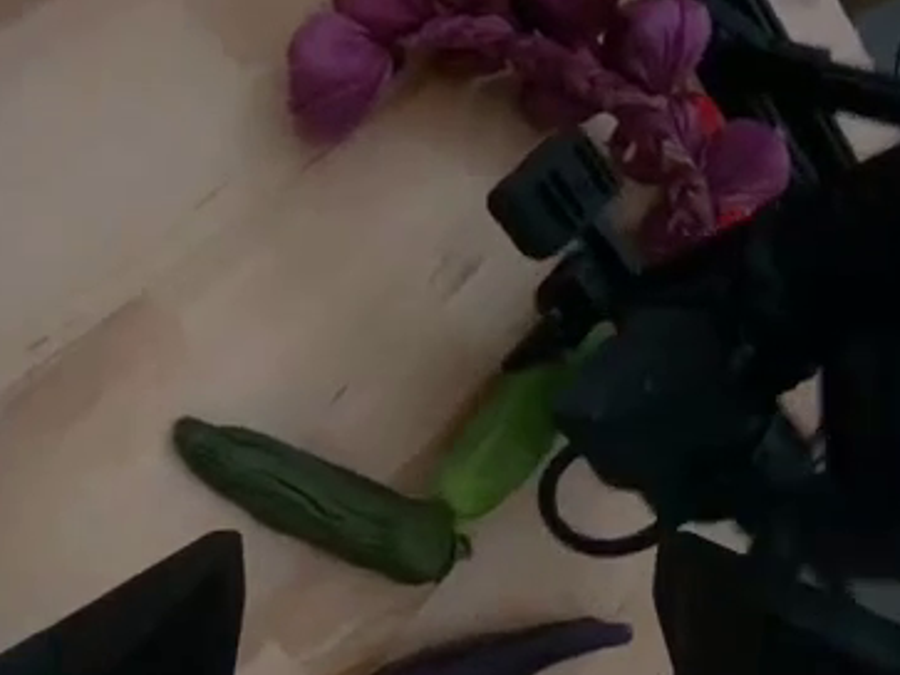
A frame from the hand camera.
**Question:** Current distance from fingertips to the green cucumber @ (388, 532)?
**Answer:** 0.230 metres

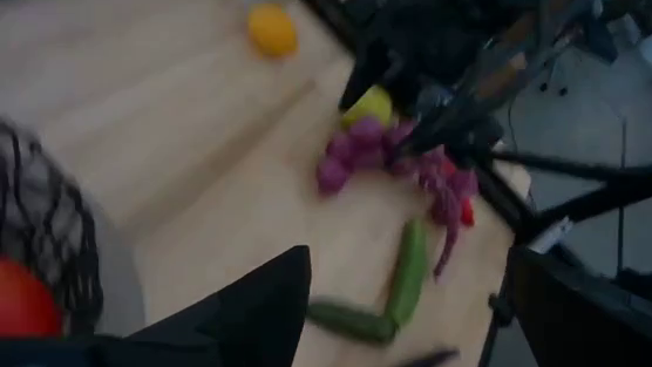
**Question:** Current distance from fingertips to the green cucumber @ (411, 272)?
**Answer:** 0.426 metres

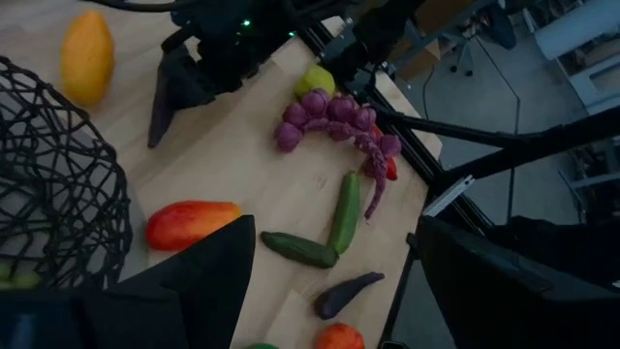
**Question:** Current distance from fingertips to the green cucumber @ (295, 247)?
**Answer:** 0.378 metres

